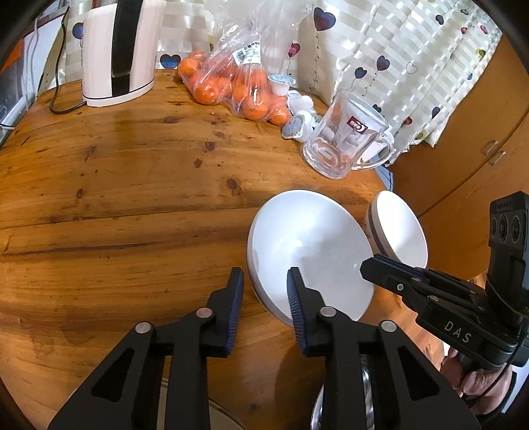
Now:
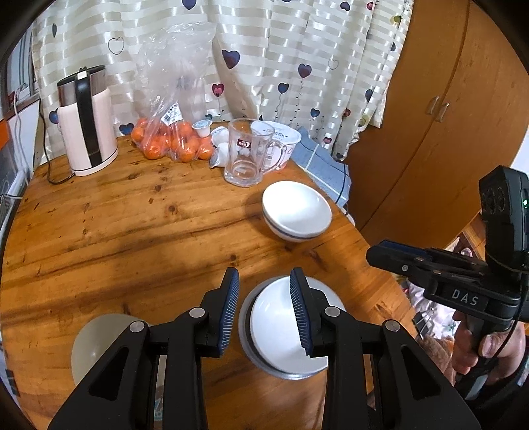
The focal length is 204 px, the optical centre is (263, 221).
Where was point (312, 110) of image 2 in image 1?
[375, 106]
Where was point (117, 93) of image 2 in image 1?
[173, 13]
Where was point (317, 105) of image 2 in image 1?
[381, 103]
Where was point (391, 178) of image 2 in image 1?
[430, 201]
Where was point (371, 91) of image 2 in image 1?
[438, 109]
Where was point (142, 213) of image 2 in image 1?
[181, 181]
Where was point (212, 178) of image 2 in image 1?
[286, 153]
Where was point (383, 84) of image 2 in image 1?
[450, 107]
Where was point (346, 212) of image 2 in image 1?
hidden
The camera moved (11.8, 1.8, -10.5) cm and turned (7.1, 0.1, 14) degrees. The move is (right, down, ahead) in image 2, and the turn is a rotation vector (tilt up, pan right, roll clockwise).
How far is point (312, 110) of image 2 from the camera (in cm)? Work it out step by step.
Same point in image 1: (375, 106)
Lens distortion: too large to triangulate
Estimated depth ≈ 81.9 cm
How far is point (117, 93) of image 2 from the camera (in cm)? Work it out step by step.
Same point in image 1: (173, 13)
Lens distortion: too large to triangulate
Estimated depth ≈ 34.2 cm
